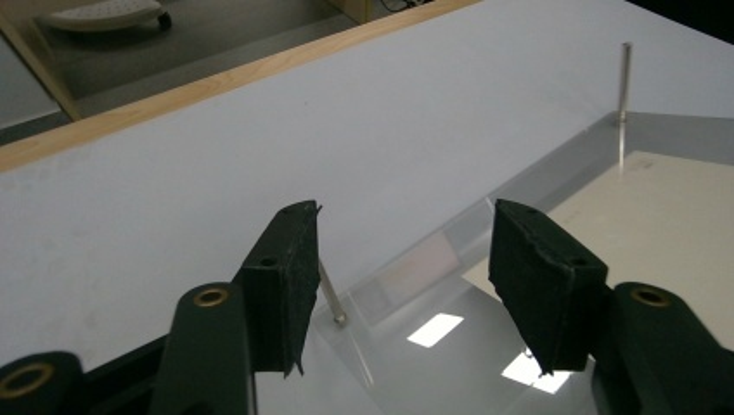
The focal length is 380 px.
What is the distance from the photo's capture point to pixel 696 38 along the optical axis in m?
0.438

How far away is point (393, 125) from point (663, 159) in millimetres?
229

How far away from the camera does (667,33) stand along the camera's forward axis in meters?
0.444

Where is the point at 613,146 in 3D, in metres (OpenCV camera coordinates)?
(0.213, -0.053, 0.323)

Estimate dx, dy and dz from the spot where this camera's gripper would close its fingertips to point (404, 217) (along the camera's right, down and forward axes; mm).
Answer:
(17, -1, 158)

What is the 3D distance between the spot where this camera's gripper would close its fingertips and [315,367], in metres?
0.130

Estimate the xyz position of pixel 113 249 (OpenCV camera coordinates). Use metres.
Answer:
(-0.169, 0.028, 0.248)

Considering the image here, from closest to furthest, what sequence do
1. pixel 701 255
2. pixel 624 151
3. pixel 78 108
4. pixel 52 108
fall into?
pixel 701 255 < pixel 624 151 < pixel 52 108 < pixel 78 108

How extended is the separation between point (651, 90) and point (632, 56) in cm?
6.4

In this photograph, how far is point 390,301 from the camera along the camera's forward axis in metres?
0.232

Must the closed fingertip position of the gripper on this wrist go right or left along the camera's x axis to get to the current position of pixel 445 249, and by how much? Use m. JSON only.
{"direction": "right", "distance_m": 0.044}

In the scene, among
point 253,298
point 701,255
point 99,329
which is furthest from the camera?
point 701,255

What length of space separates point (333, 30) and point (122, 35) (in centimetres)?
85.8

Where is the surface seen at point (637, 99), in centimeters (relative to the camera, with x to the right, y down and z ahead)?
(26.4, -10.6, 36.4)

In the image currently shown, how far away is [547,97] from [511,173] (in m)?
0.117

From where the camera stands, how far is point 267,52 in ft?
4.855

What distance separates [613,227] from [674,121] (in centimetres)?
15.9

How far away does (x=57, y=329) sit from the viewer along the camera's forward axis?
0.216m

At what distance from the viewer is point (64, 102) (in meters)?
1.140

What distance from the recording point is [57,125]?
1.156 m

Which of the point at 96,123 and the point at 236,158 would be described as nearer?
the point at 236,158

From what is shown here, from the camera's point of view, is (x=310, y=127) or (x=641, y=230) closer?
(x=641, y=230)

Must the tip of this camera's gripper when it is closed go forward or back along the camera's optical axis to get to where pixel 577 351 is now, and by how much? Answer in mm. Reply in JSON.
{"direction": "back", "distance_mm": 41}

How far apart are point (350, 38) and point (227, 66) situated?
3.765 ft

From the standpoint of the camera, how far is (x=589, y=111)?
0.350 meters

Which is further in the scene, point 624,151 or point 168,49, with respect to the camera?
point 168,49

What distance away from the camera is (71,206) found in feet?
0.876
